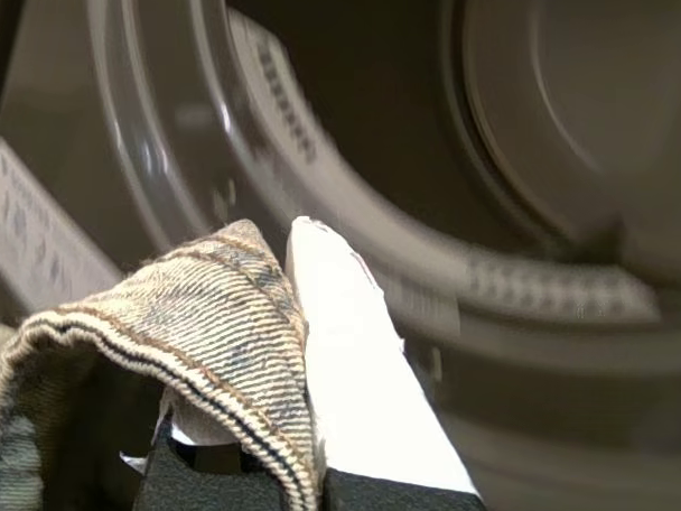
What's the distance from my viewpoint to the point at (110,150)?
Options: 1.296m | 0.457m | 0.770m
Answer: 0.457m
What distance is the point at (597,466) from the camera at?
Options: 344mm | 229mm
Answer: 344mm
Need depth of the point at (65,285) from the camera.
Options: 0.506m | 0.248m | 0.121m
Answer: 0.506m
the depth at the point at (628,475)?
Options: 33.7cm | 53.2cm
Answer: 33.7cm
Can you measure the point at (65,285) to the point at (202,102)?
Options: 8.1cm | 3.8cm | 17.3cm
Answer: 17.3cm
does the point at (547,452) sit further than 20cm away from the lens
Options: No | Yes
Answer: Yes
